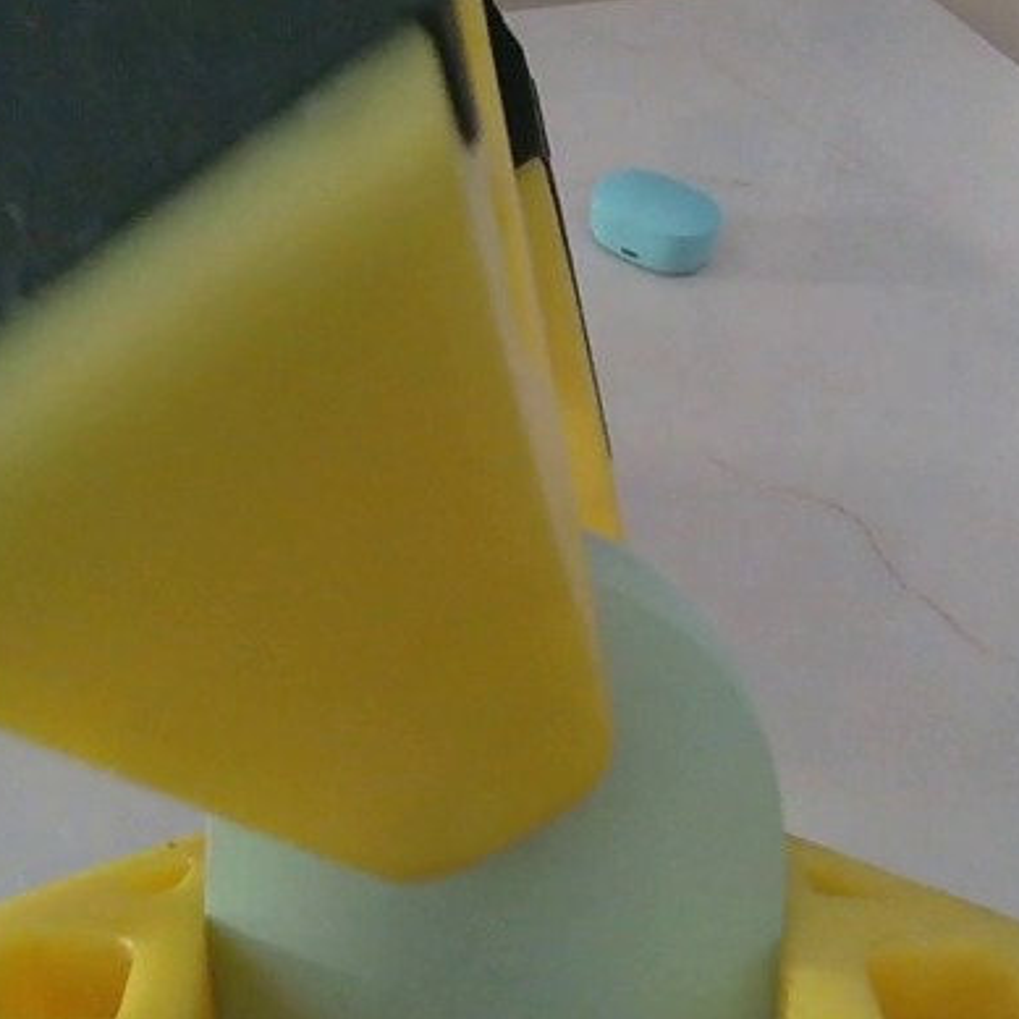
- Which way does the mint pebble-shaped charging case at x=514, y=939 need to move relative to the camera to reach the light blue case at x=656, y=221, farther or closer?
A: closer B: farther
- B
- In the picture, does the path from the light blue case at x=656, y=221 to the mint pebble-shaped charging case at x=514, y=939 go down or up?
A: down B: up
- A
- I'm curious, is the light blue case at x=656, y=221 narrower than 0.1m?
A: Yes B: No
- A
